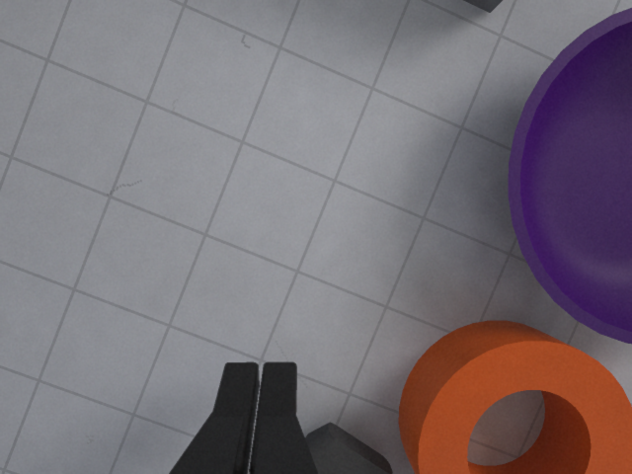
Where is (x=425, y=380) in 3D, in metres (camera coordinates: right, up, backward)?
(0.029, -0.038, -0.109)

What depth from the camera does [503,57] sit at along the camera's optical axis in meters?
0.115

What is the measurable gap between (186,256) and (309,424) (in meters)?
0.060

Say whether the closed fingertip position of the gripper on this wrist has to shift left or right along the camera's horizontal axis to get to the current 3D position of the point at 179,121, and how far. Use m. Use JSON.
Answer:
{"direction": "left", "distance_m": 0.024}

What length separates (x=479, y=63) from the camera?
11.5 centimetres

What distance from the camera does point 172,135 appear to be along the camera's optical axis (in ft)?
0.365

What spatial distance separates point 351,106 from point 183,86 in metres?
0.046

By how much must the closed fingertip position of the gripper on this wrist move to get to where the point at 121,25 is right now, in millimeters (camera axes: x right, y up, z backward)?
(-38, 90, -10)

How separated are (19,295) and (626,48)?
173 mm

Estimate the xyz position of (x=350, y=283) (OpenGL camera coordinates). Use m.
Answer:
(0.010, -0.013, -0.117)

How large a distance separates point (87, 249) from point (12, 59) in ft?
0.175

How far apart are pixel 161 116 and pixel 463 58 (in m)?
0.085

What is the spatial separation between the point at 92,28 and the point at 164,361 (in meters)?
0.092

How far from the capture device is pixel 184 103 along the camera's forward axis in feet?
0.364

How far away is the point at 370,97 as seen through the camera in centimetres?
11.4

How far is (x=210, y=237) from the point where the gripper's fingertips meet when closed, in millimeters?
40

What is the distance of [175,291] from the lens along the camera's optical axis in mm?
114

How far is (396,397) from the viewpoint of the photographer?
120 millimetres

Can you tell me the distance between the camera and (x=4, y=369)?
11.3 cm

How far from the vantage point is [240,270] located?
115 mm

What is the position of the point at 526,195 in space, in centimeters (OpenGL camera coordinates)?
(5.6, 1.1, -10.8)
